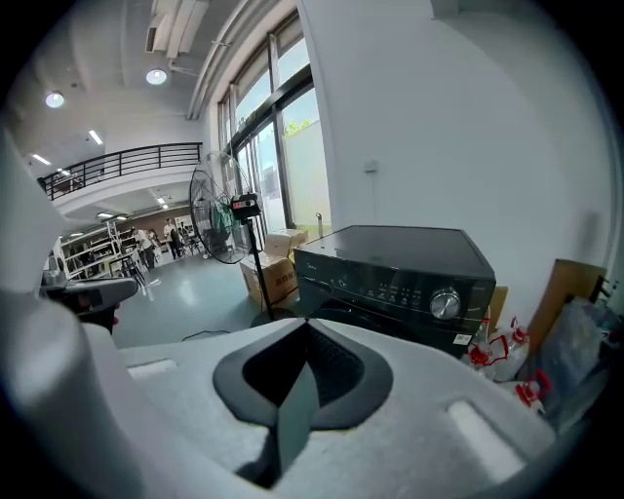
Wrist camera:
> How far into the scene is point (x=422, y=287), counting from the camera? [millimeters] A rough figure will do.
256 millimetres
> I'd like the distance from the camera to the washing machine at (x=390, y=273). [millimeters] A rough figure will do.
300 millimetres
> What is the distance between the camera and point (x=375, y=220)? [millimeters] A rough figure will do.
1005 millimetres
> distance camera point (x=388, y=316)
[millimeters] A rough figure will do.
320 millimetres
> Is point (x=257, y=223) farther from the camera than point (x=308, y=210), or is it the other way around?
Point (x=257, y=223)
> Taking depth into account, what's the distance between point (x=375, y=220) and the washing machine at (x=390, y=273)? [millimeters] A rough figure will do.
801 millimetres
